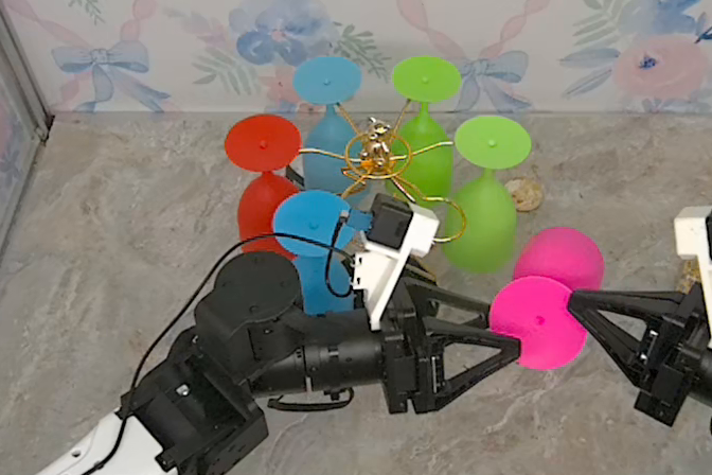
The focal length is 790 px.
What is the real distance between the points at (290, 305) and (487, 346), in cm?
15.7
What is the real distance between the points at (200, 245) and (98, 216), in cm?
15.9
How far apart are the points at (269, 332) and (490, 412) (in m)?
0.493
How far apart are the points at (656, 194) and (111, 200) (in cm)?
78.4
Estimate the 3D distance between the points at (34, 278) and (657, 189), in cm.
87.8
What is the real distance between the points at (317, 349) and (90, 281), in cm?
58.5
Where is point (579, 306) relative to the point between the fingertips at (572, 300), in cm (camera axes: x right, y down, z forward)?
0.3, 0.4, -0.6
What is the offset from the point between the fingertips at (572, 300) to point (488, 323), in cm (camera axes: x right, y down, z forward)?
-5.9, 2.2, 3.0
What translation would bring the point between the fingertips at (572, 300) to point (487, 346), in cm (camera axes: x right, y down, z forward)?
-6.8, 3.0, -2.7
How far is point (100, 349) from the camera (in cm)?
98.7
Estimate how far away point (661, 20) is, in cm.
113.8
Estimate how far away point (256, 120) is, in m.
0.800
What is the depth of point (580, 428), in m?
0.921
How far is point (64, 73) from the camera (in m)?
1.207
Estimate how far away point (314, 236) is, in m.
0.583
